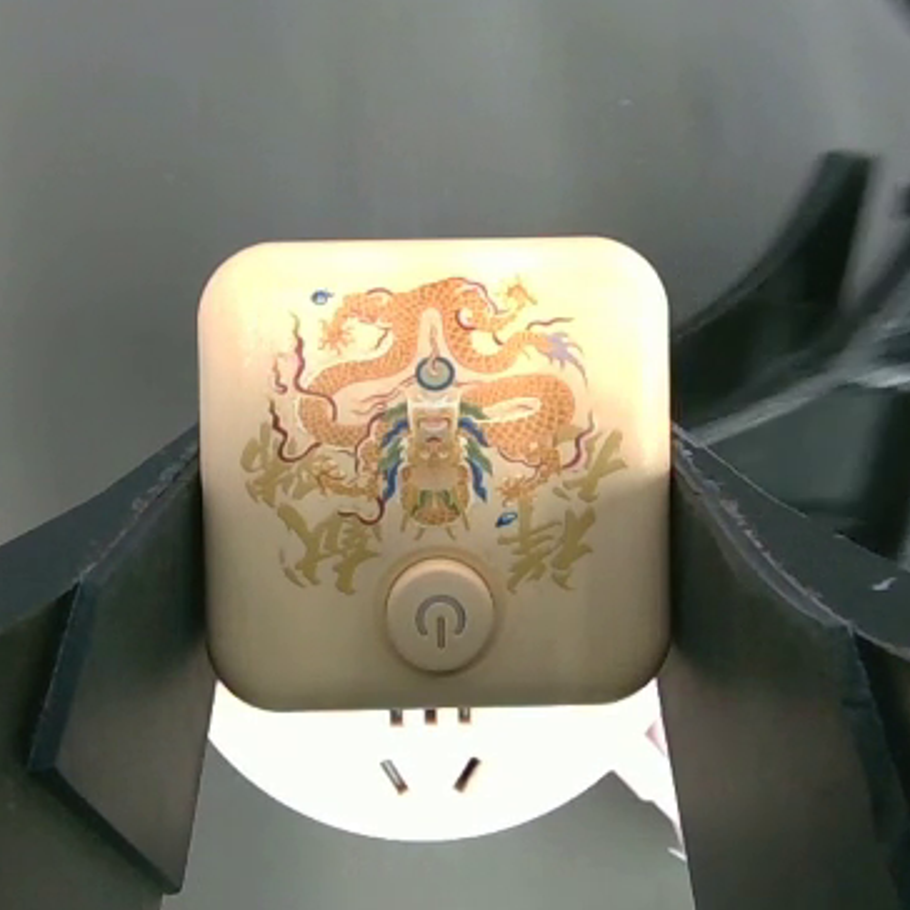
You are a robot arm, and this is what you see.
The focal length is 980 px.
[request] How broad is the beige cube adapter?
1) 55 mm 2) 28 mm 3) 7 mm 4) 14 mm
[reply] 1)
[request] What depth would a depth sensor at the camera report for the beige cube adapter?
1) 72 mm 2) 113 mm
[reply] 2)
